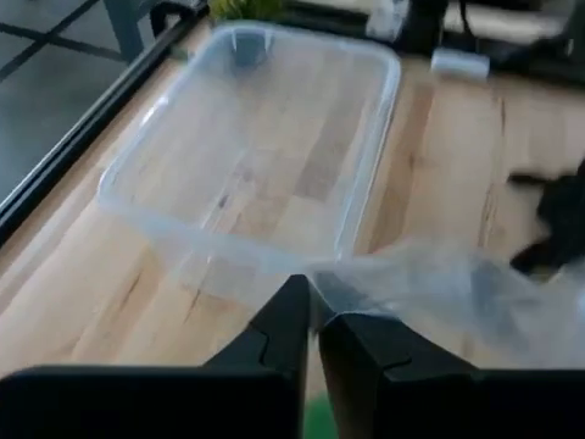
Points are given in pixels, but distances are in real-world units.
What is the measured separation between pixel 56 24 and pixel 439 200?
8.129 feet

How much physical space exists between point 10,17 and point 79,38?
491 millimetres

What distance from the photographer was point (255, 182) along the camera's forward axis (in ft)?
1.568

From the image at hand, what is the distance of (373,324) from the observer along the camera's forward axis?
0.073 metres

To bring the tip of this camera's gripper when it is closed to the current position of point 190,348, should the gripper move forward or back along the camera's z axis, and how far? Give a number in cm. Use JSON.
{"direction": "forward", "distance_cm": 25.3}

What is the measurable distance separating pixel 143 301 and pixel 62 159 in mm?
226

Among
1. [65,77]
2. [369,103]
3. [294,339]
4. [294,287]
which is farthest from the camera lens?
[65,77]

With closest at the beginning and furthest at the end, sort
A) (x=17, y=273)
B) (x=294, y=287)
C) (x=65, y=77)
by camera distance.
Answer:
(x=294, y=287), (x=17, y=273), (x=65, y=77)

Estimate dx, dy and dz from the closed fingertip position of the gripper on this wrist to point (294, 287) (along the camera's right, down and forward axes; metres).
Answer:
(-0.006, -0.004, -0.017)

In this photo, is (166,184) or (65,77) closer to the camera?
(166,184)

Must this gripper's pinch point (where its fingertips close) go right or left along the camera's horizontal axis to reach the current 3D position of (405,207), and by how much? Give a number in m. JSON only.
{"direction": "right", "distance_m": 0.124}

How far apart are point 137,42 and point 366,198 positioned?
1.344 m

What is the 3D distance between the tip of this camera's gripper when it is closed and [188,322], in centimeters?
29.8

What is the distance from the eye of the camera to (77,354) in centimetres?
35.5

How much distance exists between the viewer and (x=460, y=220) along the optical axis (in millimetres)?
454

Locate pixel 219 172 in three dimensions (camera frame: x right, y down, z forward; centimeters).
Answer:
(-9.0, -5.8, 48.5)

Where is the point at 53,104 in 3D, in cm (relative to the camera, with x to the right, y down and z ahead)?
(-111.1, -53.4, 178.0)

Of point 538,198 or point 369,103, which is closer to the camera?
point 538,198

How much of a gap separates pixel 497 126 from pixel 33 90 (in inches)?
80.70

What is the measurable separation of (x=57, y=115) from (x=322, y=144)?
1.687 m

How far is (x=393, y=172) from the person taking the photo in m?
0.492

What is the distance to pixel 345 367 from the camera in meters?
0.077

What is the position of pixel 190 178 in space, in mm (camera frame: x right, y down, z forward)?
(-125, -50, 479)

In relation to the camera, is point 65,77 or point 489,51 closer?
point 489,51

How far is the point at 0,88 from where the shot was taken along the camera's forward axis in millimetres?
1840

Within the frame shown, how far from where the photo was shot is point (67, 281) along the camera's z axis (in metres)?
0.396

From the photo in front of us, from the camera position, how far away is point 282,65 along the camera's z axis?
0.615m
